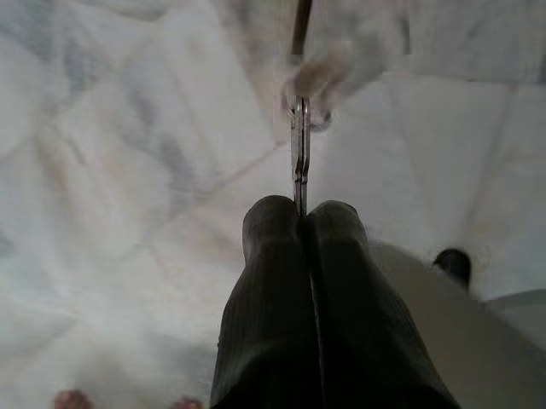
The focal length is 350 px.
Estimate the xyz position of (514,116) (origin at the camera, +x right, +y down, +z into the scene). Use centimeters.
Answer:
(43.2, -16.5, 61.6)

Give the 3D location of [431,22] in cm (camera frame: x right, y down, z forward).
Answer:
(27.6, -32.8, 60.4)

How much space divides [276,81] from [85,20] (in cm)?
35.8

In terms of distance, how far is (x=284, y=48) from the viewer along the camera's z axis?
1.988 feet

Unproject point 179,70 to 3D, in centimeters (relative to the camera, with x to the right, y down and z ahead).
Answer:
(-17.1, -24.5, 61.3)

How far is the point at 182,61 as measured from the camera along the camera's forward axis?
611 mm

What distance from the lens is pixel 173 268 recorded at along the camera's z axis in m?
0.641

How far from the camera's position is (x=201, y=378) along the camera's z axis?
0.656 m

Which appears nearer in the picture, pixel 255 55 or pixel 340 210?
pixel 340 210

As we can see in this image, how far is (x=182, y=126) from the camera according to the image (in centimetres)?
62.1

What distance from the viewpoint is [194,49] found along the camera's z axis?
0.609 metres

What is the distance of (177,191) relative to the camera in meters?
0.631

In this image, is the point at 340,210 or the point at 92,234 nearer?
the point at 340,210

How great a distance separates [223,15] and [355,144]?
326 millimetres

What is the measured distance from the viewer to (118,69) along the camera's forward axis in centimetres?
61.4

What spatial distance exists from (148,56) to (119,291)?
0.435m

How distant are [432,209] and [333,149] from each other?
0.211 metres

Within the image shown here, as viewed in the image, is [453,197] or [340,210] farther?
[453,197]

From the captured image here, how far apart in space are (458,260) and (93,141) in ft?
2.299

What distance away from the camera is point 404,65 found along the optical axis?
1.997 feet

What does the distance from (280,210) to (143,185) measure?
1.949 ft
